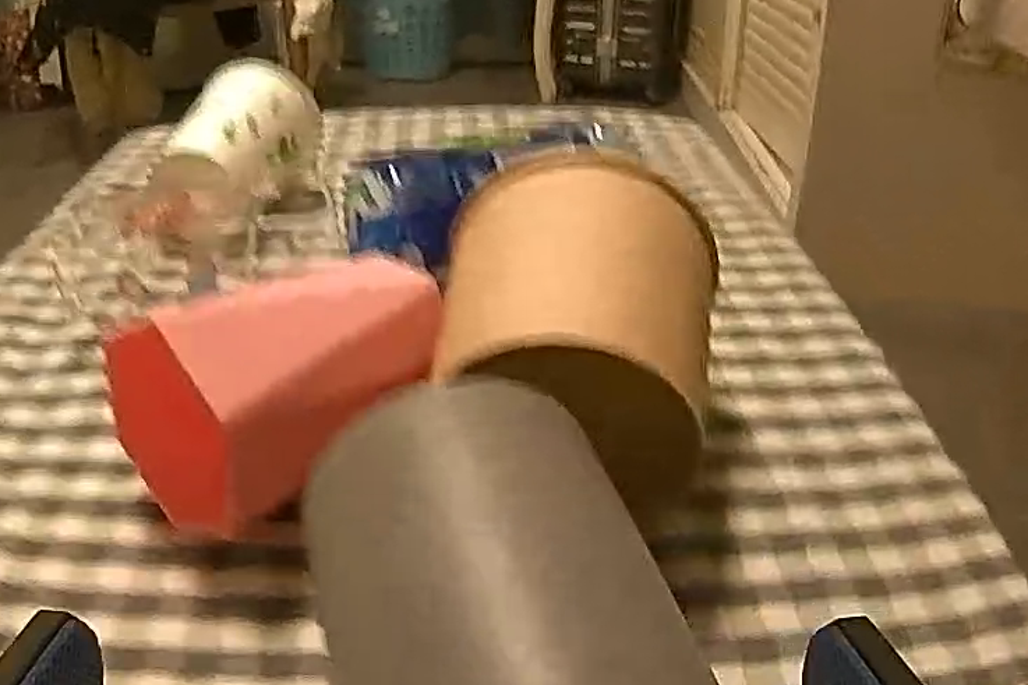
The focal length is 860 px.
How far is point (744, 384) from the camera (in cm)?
30.1
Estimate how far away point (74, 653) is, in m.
0.099
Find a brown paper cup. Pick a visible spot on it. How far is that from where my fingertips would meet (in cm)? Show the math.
Where the fingertips would meet: at (449, 601), depth ≈ 13.1 cm
Brown paper cup: at (586, 269), depth ≈ 21.8 cm
Forward = object depth - fingertip depth = 21.8 - 13.1 = 8.7 cm
Right of the fingertips ≈ 3.5 cm
Down from the fingertips ≈ -6.2 cm
Total distance = √(forward² + right² + down²) = √(8.7² + 3.5² + (-6.2)²) = 11.2 cm
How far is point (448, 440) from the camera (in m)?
0.171
